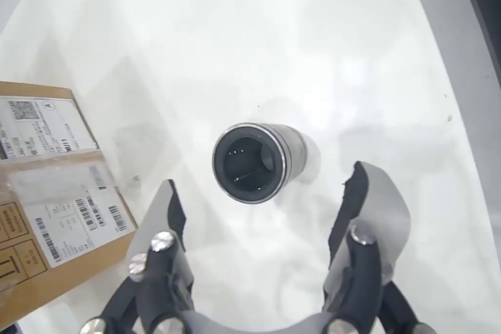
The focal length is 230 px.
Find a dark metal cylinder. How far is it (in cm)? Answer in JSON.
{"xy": [257, 159], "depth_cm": 18.5}
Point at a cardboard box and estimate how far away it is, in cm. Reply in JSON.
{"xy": [48, 220], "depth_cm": 21.6}
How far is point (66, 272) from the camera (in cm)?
21.1
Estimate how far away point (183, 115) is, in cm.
23.8
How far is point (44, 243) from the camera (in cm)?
20.6
